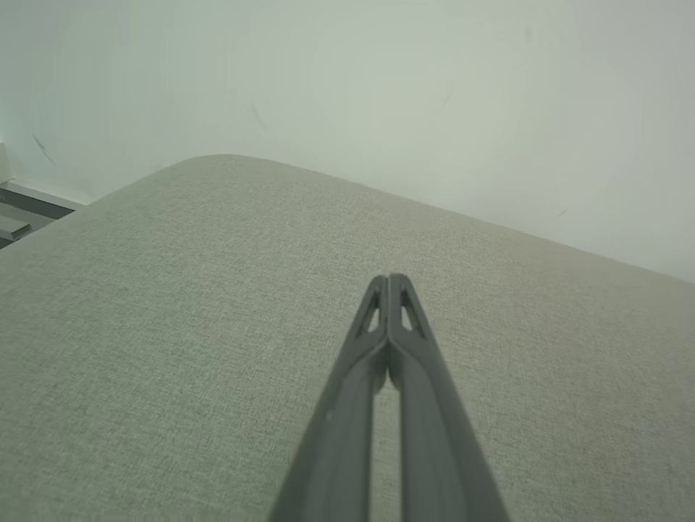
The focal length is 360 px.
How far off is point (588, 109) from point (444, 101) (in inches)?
9.14

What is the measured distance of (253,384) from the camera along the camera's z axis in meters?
0.211

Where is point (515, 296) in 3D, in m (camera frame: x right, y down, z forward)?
(0.158, 0.033, 0.319)

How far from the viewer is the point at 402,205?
45.9 cm

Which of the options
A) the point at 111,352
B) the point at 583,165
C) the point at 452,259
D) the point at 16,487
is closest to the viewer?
the point at 16,487

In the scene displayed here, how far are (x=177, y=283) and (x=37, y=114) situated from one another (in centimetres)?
76.8

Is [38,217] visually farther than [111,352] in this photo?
Yes

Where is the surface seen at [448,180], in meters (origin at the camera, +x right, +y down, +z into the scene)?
(0.186, -0.147, 0.640)

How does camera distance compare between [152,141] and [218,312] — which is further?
[152,141]

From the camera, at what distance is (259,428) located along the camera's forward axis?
193mm

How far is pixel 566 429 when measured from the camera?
21.3 centimetres

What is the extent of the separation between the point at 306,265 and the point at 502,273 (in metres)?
0.200

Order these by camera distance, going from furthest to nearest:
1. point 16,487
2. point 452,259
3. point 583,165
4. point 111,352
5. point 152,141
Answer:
point 152,141
point 583,165
point 452,259
point 111,352
point 16,487

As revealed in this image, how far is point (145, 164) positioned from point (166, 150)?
0.203ft

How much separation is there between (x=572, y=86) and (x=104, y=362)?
2.222ft

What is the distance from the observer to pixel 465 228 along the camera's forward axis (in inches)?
17.23

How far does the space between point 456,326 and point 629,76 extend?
54.2 cm

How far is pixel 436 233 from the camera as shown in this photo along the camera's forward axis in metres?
0.400

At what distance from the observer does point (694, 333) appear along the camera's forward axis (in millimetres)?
325

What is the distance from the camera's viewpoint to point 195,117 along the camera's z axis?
0.686 meters

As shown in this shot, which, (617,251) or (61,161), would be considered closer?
(617,251)

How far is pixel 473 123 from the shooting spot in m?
0.588

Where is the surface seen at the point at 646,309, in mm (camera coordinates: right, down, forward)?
(329, 52, 350)
